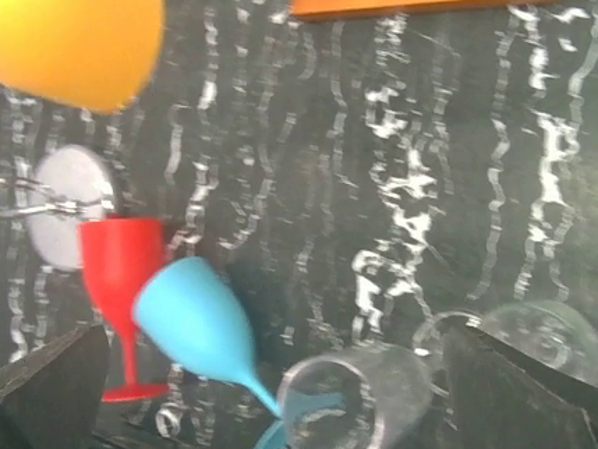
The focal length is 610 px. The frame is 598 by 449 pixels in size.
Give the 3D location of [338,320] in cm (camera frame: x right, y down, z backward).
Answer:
(3.3, 8.1, -51.0)

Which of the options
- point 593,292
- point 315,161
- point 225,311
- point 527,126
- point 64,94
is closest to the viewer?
point 64,94

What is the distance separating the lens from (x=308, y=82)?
537 millimetres

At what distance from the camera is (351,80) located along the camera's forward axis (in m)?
0.515

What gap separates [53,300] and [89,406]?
620 mm

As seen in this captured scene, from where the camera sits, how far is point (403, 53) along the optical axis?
0.493m

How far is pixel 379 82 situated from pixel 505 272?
18.2 centimetres

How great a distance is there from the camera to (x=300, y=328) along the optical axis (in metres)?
0.527

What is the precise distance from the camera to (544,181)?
43.3 cm

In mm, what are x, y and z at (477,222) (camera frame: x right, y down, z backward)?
(132, -1, -454)

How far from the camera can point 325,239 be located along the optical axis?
52.0 cm

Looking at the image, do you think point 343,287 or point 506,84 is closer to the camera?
point 506,84

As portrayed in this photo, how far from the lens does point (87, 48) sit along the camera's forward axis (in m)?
0.278

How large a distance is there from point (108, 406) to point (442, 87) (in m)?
0.476

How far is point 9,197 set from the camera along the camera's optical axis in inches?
29.77

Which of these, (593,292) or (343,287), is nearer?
(593,292)

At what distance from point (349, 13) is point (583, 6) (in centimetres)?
17.5

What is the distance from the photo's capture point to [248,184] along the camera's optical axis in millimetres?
564

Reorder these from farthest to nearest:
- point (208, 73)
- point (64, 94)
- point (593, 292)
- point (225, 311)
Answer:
point (208, 73) > point (225, 311) > point (593, 292) > point (64, 94)

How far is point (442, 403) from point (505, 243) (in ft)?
0.429

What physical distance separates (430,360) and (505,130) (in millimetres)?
181

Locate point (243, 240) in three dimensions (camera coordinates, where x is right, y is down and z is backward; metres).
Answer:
(-0.052, 0.016, -0.565)
